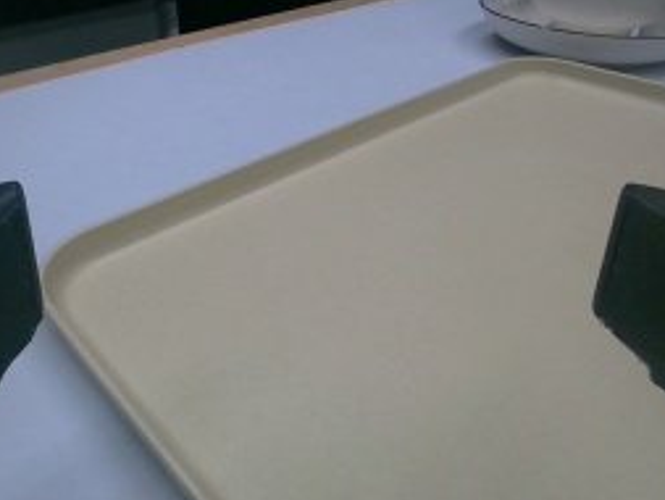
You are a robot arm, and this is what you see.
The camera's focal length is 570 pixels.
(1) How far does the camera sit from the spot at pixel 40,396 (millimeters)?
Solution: 172 millimeters.
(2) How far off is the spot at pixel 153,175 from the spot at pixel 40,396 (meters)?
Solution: 0.145 meters.
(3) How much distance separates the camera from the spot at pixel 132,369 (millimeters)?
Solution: 182 millimeters.
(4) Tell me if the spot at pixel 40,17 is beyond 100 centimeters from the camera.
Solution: Yes.
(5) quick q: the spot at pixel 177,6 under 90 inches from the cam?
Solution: Yes.
